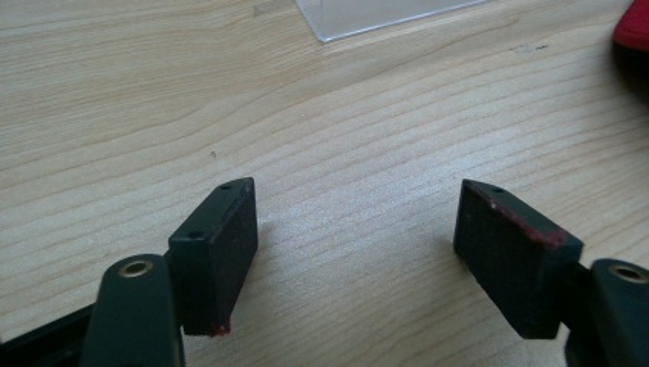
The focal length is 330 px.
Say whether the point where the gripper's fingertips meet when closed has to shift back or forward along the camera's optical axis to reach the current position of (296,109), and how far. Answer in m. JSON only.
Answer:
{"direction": "forward", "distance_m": 0.022}

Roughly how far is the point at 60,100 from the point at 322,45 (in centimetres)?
11.5

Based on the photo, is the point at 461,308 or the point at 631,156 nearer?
the point at 461,308

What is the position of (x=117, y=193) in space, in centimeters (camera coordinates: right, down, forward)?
(-7.3, 0.3, 11.5)

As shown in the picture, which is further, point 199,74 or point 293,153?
point 199,74

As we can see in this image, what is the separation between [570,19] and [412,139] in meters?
0.117

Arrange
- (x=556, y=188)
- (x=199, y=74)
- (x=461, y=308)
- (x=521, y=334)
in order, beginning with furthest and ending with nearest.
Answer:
(x=199, y=74), (x=556, y=188), (x=461, y=308), (x=521, y=334)

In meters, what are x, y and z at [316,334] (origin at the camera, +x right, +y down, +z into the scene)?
(-0.003, 0.042, 0.093)

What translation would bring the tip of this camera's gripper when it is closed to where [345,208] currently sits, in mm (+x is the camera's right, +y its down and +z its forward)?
(-3, 2, 1)

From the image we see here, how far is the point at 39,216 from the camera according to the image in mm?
111

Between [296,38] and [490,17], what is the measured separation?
0.099 meters

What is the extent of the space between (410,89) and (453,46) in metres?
0.037

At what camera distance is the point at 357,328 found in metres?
0.094

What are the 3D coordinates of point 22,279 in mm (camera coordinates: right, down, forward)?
(-93, 29, 101)

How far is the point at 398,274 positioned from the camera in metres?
0.101

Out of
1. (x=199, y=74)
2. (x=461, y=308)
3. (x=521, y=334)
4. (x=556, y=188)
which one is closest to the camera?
(x=521, y=334)

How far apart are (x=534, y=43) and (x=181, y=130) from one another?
0.165 m

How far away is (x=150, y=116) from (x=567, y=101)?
0.172 m

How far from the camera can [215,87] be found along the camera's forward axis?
0.140 meters

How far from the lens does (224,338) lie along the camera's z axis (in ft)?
0.303

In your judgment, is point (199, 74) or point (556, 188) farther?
point (199, 74)

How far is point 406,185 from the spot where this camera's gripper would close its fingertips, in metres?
0.020

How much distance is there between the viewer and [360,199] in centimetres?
11.4

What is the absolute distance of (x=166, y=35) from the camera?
0.158 metres

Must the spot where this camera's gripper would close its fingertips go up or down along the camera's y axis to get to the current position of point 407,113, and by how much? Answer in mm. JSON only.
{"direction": "up", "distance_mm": 34}

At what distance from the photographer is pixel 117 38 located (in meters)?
0.156

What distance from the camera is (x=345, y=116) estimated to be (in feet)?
0.435
